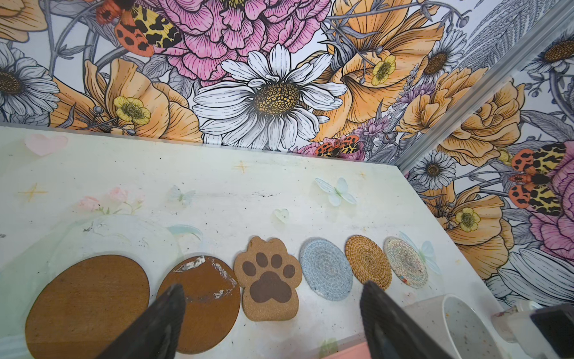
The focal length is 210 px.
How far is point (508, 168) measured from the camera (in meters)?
0.598

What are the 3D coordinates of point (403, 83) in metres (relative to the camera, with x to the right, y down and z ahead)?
(0.291, -0.225, 0.552)

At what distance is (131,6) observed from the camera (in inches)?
11.37

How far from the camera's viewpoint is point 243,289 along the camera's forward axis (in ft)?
1.070

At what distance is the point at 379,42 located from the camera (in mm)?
447

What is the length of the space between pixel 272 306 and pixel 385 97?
526mm

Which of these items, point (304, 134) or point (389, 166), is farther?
point (389, 166)

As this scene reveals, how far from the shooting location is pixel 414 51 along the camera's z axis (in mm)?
490

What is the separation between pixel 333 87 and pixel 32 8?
0.500 meters

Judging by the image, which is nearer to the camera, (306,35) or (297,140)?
(306,35)

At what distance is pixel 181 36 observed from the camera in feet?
1.091

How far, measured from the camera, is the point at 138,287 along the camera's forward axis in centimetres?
26.8

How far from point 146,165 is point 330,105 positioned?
42.1 centimetres

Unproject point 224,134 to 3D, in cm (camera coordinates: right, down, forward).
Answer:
(-14.9, -10.1, 49.8)

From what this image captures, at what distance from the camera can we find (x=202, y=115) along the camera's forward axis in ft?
1.459

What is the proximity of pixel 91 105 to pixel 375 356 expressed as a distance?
20.22 inches

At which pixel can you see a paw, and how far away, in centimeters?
[268, 280], 34.7 centimeters
